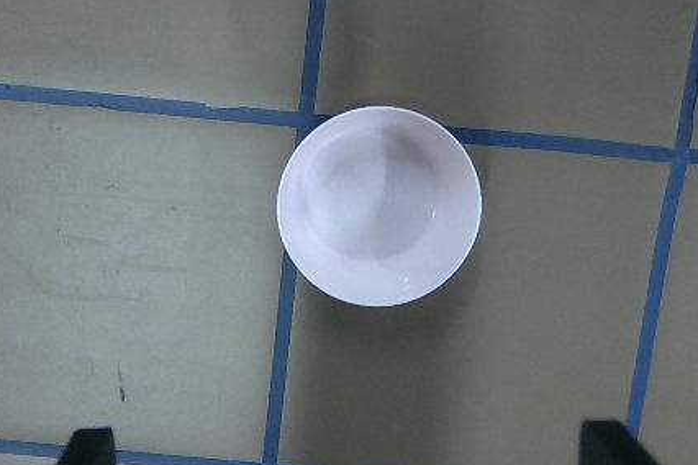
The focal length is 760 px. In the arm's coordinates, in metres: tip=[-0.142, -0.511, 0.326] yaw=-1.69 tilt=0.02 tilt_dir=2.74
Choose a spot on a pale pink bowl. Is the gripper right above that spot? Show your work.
Pale pink bowl: pixel (377, 207)
Where the gripper would land: (305, 192)
Offset right in the image ≈ 0.047 m
Offset up in the image ≈ -0.011 m
Image right, in the arm's axes = (cos(yaw), sin(yaw)) = (cos(-1.69), sin(-1.69)) = (-0.119, -0.993)
Image up, in the arm's axes = (-sin(yaw), cos(yaw)) = (0.993, -0.119)
Move = offset right × image right + offset up × image up = 0.047 × (-0.119, -0.993) + (-0.011) × (0.993, -0.119) = (-0.017, -0.045) m
Goal = tip + move = (-0.142, -0.511) + (-0.017, -0.045) = (-0.159, -0.556) m
Length of the move = √((-0.017)² + (-0.045)²) = 0.048 m
Lined up (within 0.02 m)? 0.048 ≥ 0.02, so no
